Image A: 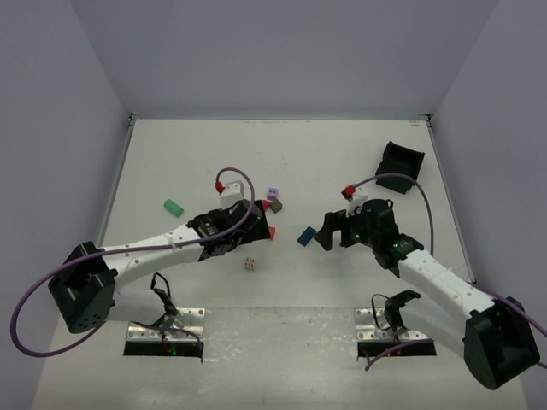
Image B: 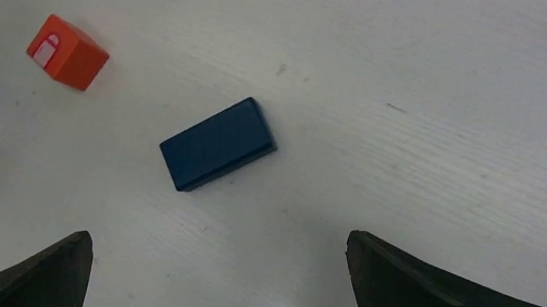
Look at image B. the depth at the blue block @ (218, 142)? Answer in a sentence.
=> The camera is separated from the blue block @ (218, 142) by 22.6cm.
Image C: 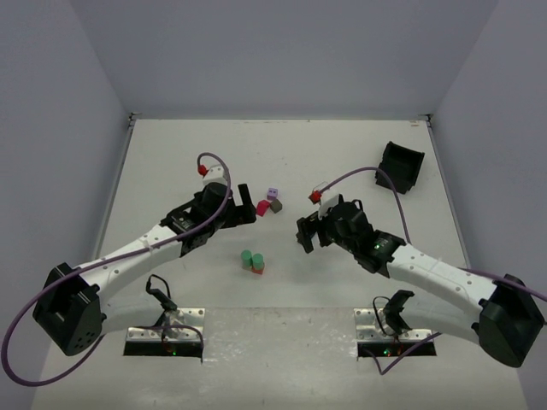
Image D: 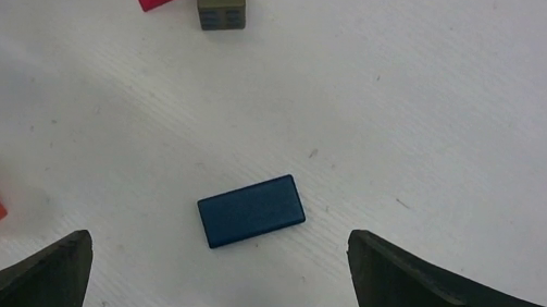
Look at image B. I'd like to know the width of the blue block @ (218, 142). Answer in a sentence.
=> The true width of the blue block @ (218, 142) is 3.1cm.
